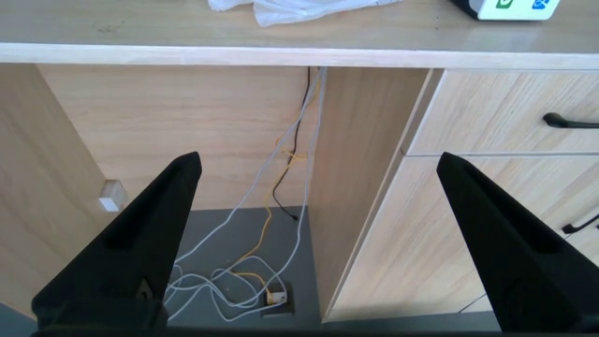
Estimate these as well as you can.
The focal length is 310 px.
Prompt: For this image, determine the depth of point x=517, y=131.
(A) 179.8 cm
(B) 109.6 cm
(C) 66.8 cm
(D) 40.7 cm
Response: D

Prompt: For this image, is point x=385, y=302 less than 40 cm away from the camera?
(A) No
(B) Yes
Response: A

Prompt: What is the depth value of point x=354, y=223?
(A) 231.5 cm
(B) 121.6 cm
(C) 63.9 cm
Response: C

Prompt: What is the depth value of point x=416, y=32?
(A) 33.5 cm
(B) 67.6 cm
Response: A

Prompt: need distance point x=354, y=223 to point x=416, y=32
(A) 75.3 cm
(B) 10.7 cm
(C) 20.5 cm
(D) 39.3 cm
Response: D

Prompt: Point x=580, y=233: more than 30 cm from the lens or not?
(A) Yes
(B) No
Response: A

